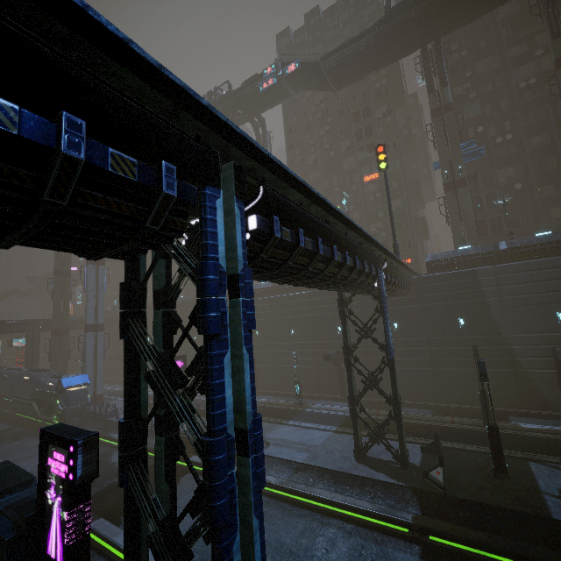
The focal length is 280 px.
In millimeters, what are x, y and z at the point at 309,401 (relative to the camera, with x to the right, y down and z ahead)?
(3126, 12830, 29859)

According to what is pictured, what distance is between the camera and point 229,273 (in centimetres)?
586

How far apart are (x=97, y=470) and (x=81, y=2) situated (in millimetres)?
9131

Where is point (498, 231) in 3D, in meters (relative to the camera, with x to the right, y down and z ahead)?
(25.21, -5.63, 32.47)

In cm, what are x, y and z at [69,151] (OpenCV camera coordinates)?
(-249, -153, 332)

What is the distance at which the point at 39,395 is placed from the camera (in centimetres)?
3078

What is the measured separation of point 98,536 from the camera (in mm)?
12797

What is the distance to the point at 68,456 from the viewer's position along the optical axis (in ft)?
22.8

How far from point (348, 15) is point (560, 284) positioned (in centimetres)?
5030

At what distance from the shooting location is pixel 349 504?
13453mm

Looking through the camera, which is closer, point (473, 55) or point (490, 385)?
point (490, 385)

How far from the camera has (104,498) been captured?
16.9 m

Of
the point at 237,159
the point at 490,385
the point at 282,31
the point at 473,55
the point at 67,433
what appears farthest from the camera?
the point at 282,31

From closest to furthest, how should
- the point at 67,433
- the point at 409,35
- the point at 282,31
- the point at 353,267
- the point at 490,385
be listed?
the point at 67,433, the point at 353,267, the point at 490,385, the point at 409,35, the point at 282,31

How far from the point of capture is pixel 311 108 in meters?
49.4

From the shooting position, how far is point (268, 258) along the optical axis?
779 cm

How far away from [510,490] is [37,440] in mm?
38060

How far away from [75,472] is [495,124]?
4834 centimetres

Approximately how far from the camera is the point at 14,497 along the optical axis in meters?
9.23

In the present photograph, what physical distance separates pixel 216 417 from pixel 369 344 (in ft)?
89.7

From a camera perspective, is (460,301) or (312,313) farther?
(312,313)

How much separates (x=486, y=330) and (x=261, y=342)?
80.8 ft

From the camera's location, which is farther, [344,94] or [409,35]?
[344,94]
